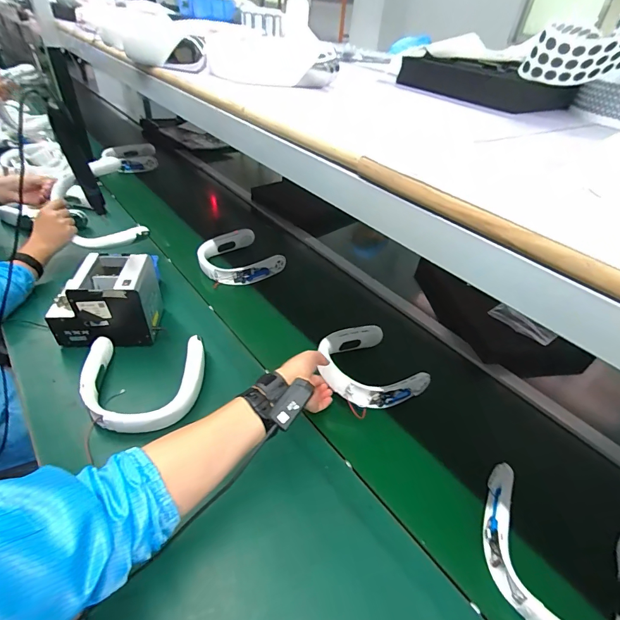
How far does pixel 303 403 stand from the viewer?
1.564ft

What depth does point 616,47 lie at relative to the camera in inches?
25.01

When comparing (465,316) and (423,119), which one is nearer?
(423,119)

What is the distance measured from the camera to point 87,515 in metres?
0.324

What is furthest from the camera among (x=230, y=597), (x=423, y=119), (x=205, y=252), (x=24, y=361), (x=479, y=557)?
(x=205, y=252)

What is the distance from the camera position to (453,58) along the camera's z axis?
82.2 cm

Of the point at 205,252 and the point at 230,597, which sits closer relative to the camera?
the point at 230,597

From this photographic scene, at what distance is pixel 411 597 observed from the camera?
460mm

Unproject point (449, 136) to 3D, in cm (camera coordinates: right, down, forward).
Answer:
(34.3, -42.3, 91.6)

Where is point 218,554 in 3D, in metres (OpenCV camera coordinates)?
(-0.127, 0.340, 0.485)

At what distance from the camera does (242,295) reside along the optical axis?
1033 millimetres

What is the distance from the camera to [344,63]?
1126 millimetres

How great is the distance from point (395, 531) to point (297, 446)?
198mm

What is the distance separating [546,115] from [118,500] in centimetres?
105.3

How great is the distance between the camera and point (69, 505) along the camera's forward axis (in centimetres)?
32.2

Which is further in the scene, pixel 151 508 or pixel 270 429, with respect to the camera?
pixel 270 429

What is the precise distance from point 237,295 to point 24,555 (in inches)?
31.24

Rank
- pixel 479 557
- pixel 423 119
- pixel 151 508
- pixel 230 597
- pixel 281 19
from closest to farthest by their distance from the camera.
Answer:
pixel 151 508
pixel 230 597
pixel 479 557
pixel 423 119
pixel 281 19

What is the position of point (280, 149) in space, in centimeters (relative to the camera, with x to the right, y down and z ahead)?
(-3.6, -19.7, 46.2)

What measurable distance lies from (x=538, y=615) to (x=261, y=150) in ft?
2.300

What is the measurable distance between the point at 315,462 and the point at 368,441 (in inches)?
4.18

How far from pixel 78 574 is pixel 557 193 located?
2.922 ft

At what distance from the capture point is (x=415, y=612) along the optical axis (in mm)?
448
